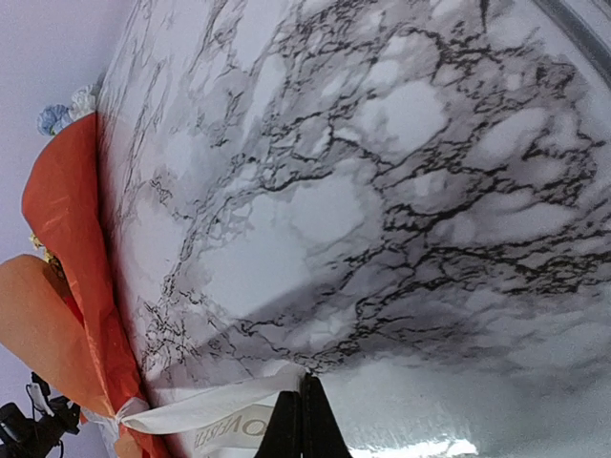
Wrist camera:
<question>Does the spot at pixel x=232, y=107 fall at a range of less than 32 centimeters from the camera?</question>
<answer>Yes</answer>
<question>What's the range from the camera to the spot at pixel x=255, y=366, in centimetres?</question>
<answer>15.1 centimeters</answer>
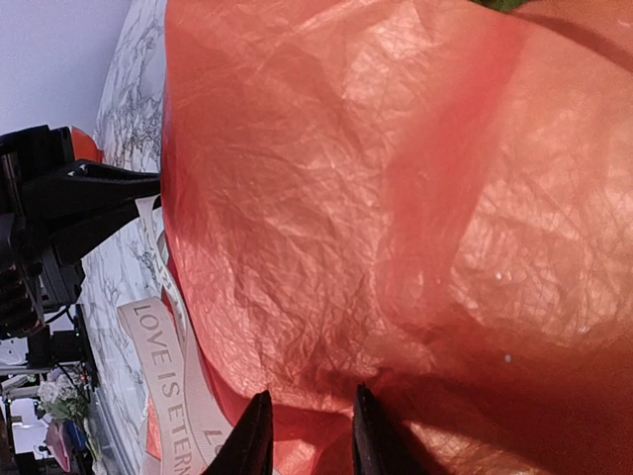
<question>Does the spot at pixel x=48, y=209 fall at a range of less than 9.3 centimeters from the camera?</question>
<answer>No</answer>
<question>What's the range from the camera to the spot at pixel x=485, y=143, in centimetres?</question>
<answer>6.9 centimeters</answer>
